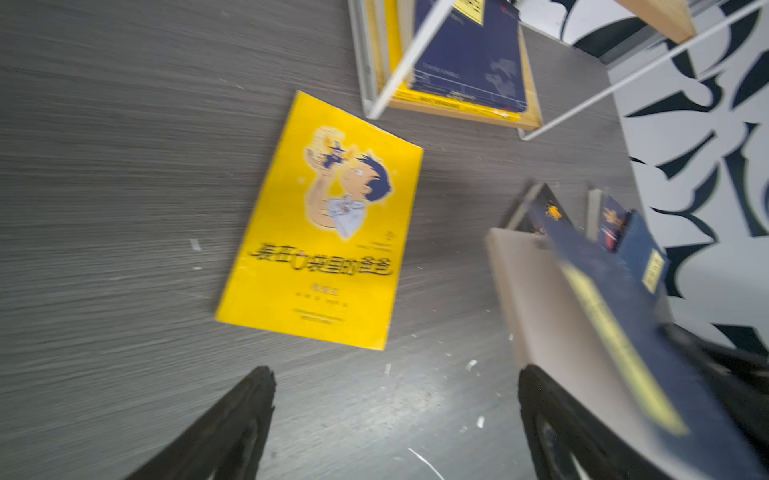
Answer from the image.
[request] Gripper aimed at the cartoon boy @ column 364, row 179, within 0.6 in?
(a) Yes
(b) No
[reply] b
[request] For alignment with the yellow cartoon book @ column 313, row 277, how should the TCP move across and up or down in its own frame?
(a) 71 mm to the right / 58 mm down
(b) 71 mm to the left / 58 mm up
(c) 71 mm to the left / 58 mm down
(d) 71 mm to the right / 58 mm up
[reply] c
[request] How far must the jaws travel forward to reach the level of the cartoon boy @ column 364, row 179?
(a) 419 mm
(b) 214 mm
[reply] b
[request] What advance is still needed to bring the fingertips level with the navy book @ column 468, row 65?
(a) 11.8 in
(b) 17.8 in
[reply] a
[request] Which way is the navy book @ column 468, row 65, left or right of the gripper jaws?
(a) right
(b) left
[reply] a
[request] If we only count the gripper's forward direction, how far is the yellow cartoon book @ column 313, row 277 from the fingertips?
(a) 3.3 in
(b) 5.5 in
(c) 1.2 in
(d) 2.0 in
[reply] b
